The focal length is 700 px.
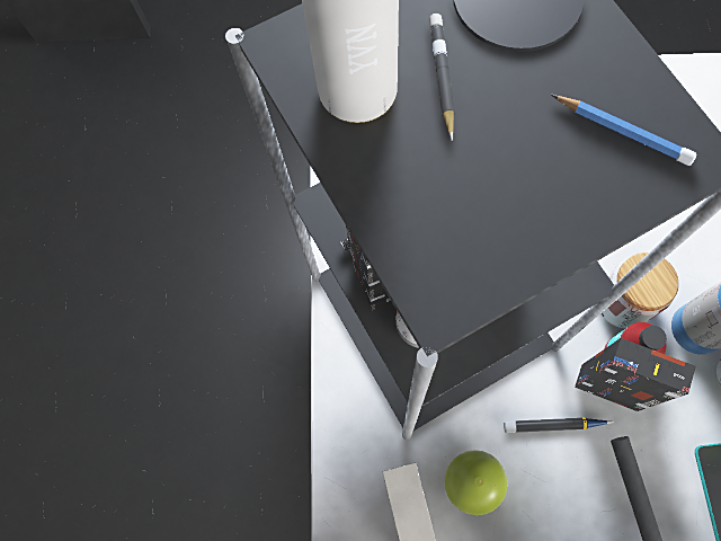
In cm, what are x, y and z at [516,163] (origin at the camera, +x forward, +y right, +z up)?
(45.2, 10.2, 6.9)

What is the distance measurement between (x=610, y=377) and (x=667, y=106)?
468mm

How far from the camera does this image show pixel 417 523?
86.3 centimetres

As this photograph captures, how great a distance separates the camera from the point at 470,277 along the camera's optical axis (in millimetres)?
430

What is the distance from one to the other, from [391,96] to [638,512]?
0.62 meters

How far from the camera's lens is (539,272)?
16.90 inches

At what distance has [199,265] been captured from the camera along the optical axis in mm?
1722

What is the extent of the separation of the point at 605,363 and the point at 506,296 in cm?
46.9

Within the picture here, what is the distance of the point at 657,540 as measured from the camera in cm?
80.7

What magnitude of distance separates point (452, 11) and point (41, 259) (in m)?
1.52

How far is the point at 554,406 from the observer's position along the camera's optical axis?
0.96 meters

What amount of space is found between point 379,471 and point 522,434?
0.20 meters

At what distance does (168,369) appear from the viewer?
164.6 centimetres

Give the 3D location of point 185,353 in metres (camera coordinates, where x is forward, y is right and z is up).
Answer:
(1.656, -0.411, -0.195)

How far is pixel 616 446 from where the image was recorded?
2.705 feet

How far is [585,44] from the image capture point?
1.568 feet

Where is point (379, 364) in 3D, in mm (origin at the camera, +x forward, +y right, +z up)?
(978, 26, -132)

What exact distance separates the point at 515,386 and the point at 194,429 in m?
0.89
